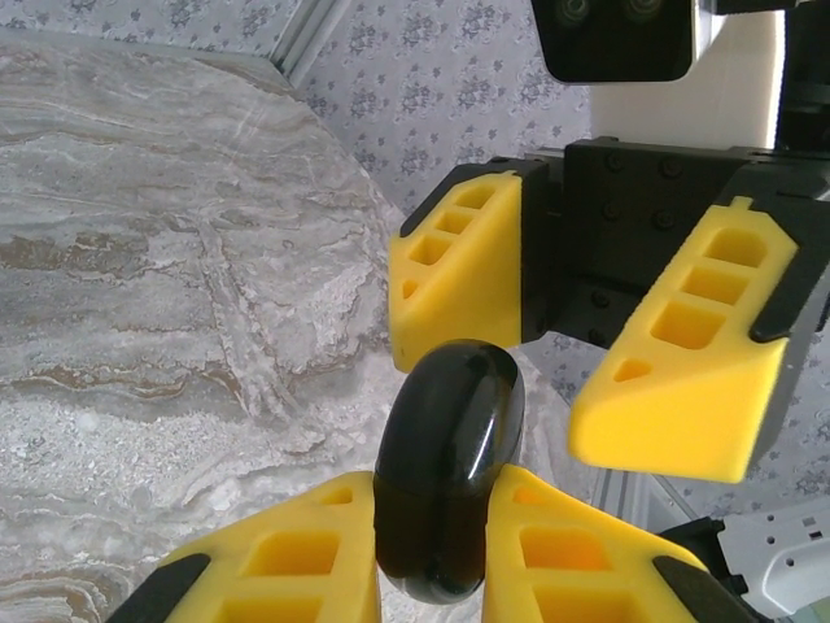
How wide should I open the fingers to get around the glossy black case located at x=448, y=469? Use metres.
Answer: approximately 0.019 meters
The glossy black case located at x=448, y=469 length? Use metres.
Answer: approximately 0.044 meters
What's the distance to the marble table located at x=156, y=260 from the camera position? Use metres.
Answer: approximately 0.396 meters
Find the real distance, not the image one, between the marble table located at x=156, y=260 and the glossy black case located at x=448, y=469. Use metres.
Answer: approximately 0.388 meters
